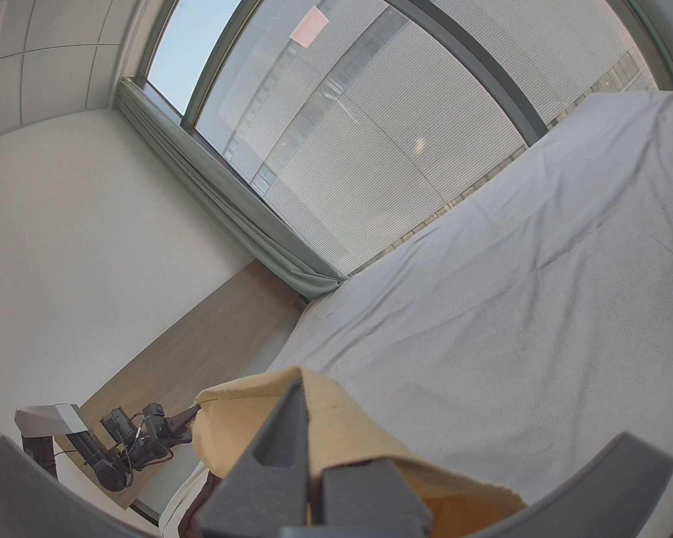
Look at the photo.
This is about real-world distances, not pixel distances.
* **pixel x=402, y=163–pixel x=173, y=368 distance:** 1.480 m
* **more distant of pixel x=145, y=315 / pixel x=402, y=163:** pixel x=402, y=163
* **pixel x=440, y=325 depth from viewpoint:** 0.475 m
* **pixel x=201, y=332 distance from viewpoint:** 0.974 m
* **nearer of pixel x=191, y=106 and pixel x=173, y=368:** pixel x=173, y=368
